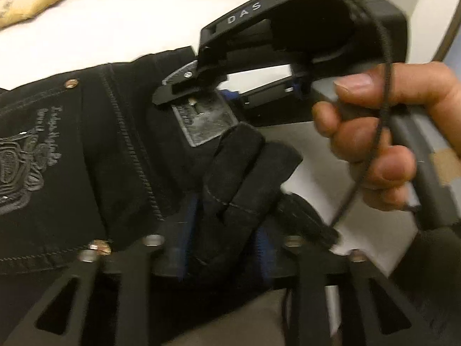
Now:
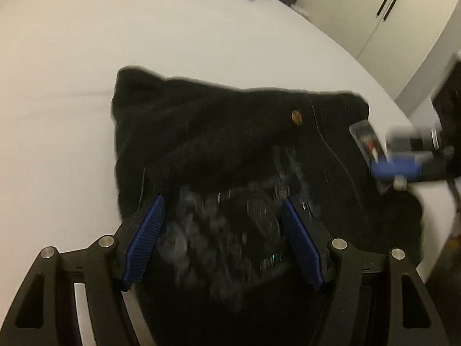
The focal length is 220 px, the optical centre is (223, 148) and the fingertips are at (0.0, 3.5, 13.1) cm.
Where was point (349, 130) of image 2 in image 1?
[162, 82]
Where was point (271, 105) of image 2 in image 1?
[57, 80]
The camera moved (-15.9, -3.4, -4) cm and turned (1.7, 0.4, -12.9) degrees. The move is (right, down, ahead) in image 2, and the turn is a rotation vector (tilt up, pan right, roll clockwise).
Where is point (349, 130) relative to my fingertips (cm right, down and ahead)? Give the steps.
Match in image 1: (162, 82)
Lens distortion: too large to triangulate
Depth by eye ≈ 19.5 cm
Right of the camera ≈ 12.7 cm
Down from the camera ≈ -1.8 cm
From the fingertips = (right, down, depth) − fingertips = (12.7, -1.8, 19.5) − (0.0, 3.5, 13.1) = (12.7, -5.3, 6.4) cm
Between the fingers? no
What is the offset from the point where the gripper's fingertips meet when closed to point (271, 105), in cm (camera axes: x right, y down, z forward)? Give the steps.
Match in image 1: (57, 80)
Lens distortion: too large to triangulate
Depth by eye ≈ 18.0 cm
Right of the camera ≈ 4.1 cm
Down from the camera ≈ -3.6 cm
From the fingertips = (right, down, depth) − fingertips = (4.1, -3.6, 18.0) − (0.0, 3.5, 13.1) = (4.1, -7.1, 4.9) cm
Between the fingers? no
